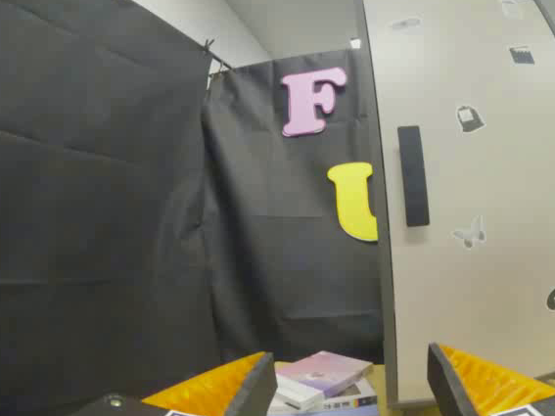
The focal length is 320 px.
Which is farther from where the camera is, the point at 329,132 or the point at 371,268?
the point at 329,132

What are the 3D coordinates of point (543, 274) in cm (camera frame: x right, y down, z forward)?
(39.2, 12.8, 33.6)

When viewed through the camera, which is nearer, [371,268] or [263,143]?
[371,268]

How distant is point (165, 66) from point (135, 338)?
1166 millimetres

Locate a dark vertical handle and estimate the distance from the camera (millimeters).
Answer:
[413, 175], 413 millimeters

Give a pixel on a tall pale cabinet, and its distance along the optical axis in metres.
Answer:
(492, 194), 0.377 metres

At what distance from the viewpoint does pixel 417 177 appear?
1.348 feet

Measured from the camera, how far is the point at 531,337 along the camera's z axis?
332 millimetres

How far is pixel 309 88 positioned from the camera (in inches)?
51.64

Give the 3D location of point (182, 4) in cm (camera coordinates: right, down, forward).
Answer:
(-80.0, -162.2, 175.3)

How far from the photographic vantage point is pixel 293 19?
269.0cm

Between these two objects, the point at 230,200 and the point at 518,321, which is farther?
the point at 230,200

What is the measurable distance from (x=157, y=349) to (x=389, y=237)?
882 mm

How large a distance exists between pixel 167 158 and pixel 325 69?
33.21 inches

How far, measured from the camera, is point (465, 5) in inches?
16.14

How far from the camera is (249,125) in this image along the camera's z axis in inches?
52.24

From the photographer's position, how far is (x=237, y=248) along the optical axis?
117.3cm

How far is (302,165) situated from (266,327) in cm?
71.3

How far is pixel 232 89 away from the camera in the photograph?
139.9 cm
